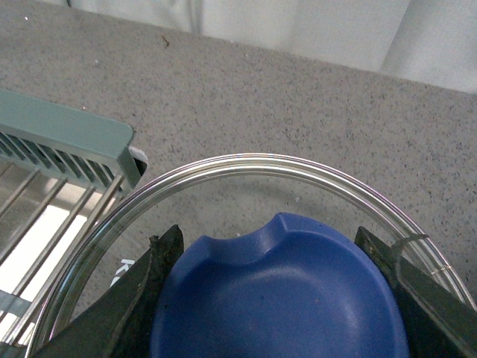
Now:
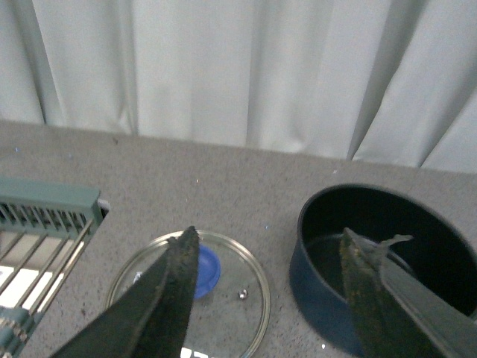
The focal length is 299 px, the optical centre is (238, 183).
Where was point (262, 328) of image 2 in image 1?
out of view
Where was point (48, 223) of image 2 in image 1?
[64, 166]
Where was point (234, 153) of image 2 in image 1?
[360, 82]
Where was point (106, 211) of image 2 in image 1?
[144, 165]
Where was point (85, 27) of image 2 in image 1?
out of view
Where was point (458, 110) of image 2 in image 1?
out of view
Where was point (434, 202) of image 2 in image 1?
out of view
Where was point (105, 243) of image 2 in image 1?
[133, 237]
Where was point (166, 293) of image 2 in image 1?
on the gripper
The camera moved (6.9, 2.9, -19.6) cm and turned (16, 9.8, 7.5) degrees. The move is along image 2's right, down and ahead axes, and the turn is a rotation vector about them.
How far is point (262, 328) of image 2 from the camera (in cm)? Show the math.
Match in image 1: out of view, so can't triangulate
Depth: about 29.5 cm
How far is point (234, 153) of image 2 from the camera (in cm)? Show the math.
Match in image 1: (360, 82)
Lens distortion: small
With the camera's turn undone = (360, 82) rotated by (-16, -9.8, -7.5) degrees = (291, 161)
Disparity in x = 291 - 234 = 57 px
Pixels from centre = 291 - 238 = 53 px
Depth = (focal length * move right - pixels from centre * move ahead) / disparity = (299 * 6.9 - 53 * (-19.6)) / 57 = (2063.1 - (-1038.8)) / 57 = 3101.9 / 57 = 54.4 cm
